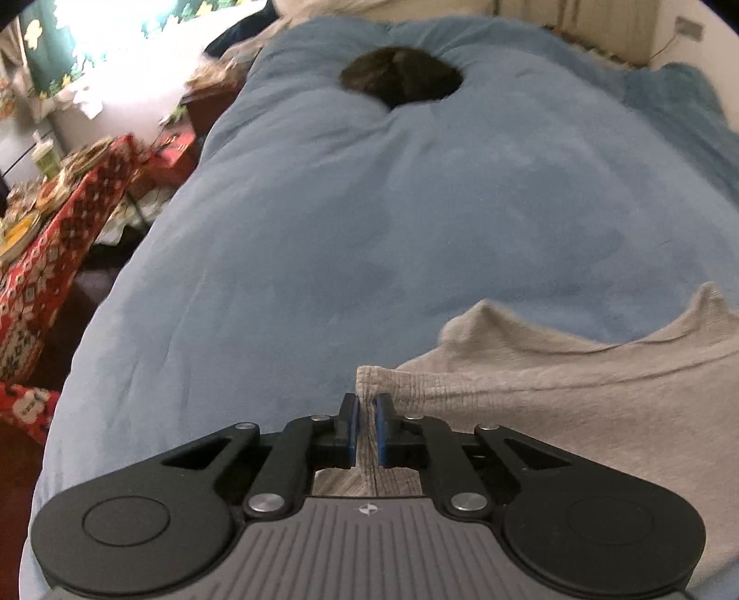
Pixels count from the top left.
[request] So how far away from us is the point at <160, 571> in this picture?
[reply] 3.7 centimeters
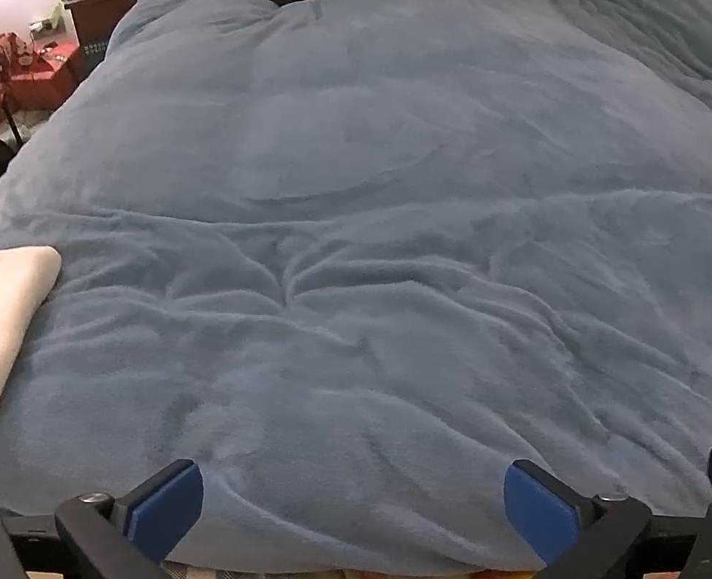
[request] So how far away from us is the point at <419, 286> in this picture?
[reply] 46.6 centimeters
